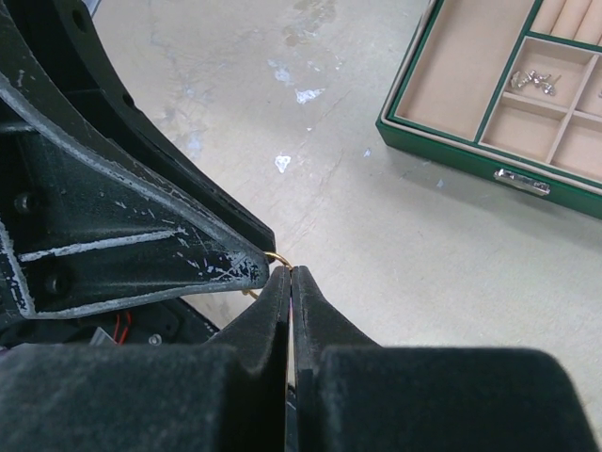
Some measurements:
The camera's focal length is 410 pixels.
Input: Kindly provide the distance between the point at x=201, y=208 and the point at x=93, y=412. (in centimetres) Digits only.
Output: 11.0
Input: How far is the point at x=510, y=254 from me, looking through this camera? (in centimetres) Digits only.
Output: 33.3
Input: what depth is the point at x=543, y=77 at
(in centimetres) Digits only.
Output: 29.5
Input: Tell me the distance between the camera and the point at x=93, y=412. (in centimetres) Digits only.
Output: 3.0
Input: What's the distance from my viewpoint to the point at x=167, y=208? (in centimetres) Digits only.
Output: 13.2
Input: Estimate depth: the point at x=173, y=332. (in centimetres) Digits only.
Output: 42.5
